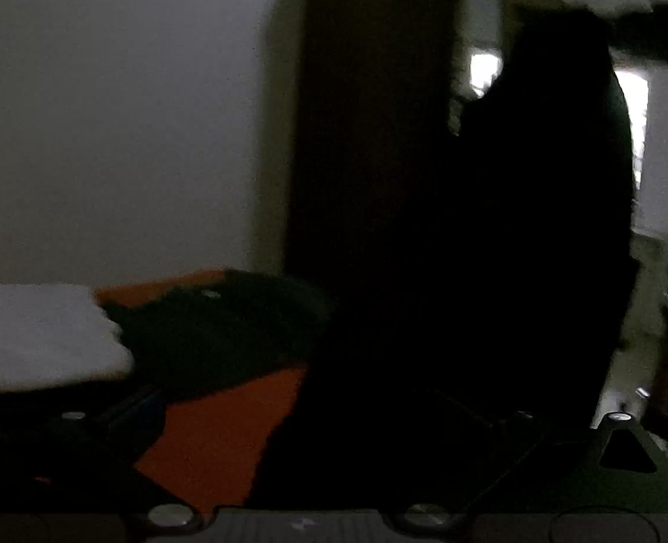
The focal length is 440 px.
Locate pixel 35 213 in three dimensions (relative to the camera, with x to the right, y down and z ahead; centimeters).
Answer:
(-74.1, -15.7, 89.8)

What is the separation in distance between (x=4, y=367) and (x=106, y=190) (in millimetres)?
697

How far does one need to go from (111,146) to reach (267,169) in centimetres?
51.6

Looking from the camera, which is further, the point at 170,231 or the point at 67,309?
the point at 170,231

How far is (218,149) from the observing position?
123.5 centimetres

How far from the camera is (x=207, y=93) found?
116.1 cm

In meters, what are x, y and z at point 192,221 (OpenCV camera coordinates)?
(-0.414, -0.151, 1.231)

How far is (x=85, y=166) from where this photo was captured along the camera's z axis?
97.0 centimetres

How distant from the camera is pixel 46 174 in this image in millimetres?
898

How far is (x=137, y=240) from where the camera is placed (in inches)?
44.03

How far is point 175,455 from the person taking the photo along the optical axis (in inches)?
19.93

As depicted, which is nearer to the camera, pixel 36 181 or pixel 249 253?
pixel 36 181

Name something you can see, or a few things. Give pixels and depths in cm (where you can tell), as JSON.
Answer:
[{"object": "tall dark wardrobe", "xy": [373, 88]}, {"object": "orange bed", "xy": [210, 441]}, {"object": "dark cloth", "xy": [502, 271]}, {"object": "dark garment", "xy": [227, 335], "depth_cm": 72.6}, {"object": "white folded cloth", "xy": [22, 338], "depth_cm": 48.7}]

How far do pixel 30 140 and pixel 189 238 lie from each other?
55.2cm

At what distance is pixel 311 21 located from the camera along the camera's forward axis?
4.143 feet

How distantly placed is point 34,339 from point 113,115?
0.727 m

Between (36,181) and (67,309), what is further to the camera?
(36,181)

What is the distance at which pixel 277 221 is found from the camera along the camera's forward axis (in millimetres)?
1448
